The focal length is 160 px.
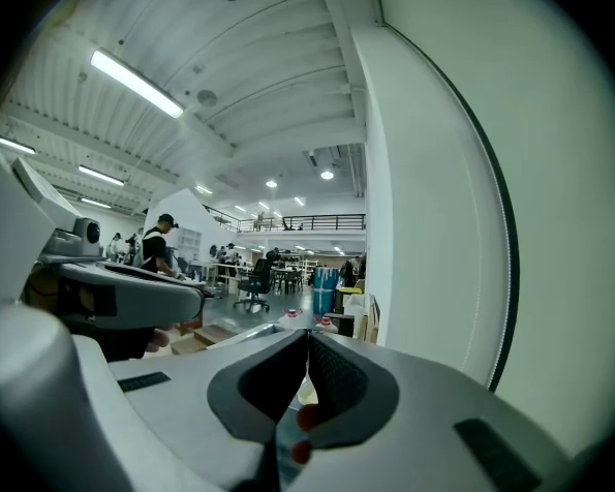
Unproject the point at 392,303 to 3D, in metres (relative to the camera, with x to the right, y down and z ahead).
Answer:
(0.132, 0.090, 0.215)

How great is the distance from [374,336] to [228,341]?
548mm

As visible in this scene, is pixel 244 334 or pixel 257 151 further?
pixel 257 151

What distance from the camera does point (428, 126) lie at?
0.232 metres

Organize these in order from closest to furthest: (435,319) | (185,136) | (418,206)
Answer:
(435,319), (418,206), (185,136)

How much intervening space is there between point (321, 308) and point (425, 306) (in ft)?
9.303

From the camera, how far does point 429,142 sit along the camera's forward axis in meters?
0.229

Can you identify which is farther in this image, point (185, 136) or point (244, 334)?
point (185, 136)

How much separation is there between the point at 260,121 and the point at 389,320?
240.1 cm

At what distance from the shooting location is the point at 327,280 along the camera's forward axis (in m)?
2.888

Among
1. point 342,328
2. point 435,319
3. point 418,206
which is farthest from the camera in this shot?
point 342,328

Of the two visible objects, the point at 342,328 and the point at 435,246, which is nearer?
the point at 435,246

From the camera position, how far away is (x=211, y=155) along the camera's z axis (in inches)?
83.51

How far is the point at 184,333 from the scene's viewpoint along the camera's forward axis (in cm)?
159.0

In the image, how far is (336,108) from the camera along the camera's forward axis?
1458 mm

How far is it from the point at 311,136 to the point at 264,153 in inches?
28.72

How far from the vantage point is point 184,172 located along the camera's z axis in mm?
2475

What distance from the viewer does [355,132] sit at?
5.177ft

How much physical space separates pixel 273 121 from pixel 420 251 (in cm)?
228.6

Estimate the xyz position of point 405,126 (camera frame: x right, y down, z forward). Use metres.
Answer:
(0.210, -0.258, 0.250)

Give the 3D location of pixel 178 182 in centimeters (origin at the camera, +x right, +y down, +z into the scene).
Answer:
(-271.7, -134.3, 258.5)

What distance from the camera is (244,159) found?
211.8 centimetres

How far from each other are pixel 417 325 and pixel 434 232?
0.152m
